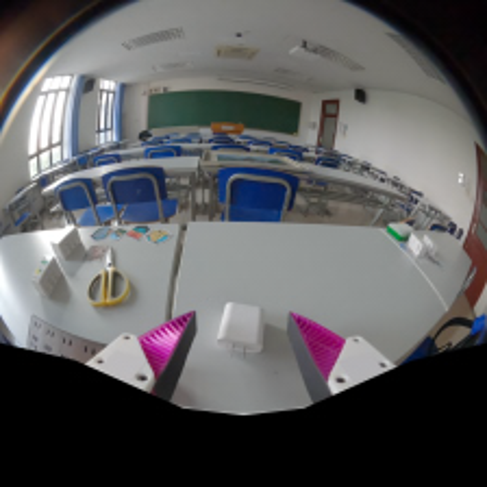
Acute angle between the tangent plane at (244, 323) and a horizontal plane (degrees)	4
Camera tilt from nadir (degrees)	55
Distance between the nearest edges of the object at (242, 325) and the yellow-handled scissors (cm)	14.9
